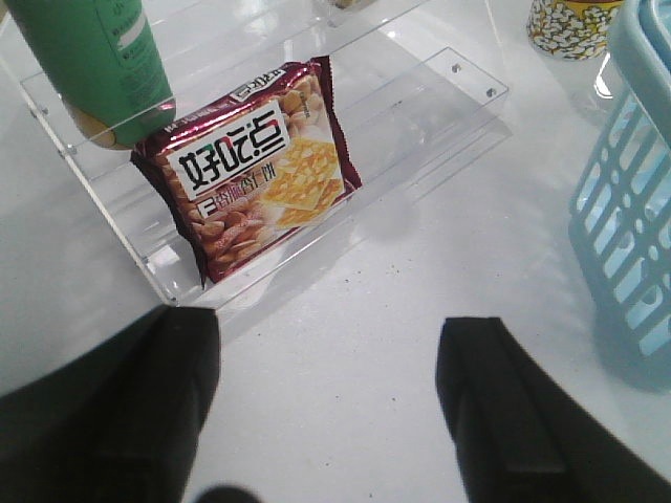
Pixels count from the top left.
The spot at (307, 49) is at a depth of 55 cm.
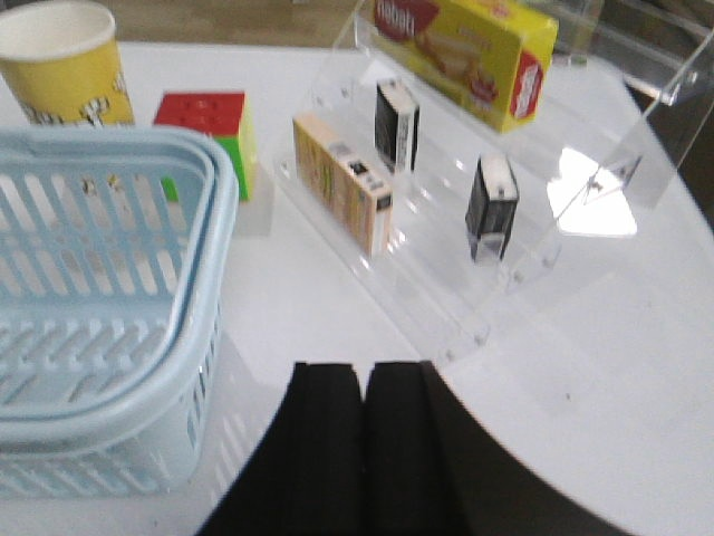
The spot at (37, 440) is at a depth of 23 cm.
